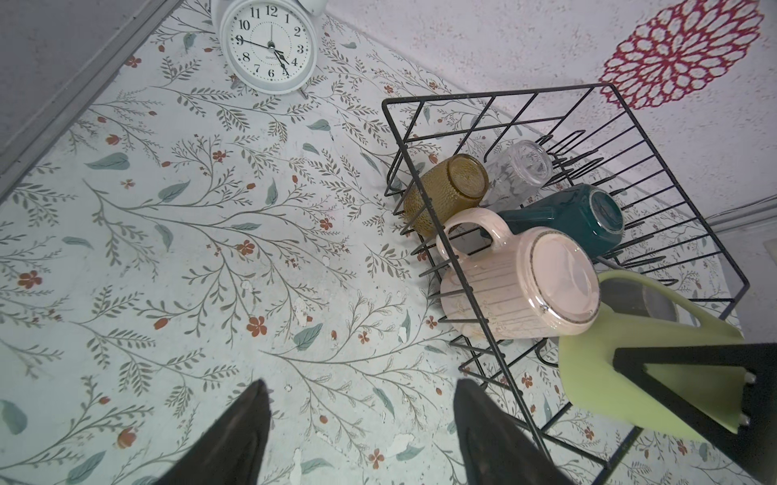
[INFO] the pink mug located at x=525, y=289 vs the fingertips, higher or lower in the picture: Higher.
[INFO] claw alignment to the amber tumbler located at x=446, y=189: Right: 74mm; up: 10mm.
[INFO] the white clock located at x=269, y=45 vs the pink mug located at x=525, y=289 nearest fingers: The pink mug.
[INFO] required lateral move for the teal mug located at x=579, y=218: Right.
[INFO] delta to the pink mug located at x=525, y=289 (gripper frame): Right: 118mm; down: 36mm; forward: 105mm.
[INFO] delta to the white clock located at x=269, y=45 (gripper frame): Left: 105mm; up: 130mm; forward: 280mm.
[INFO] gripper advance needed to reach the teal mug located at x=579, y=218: 180mm.
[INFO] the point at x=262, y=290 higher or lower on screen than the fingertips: Higher.
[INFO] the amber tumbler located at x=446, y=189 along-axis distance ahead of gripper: 193mm.
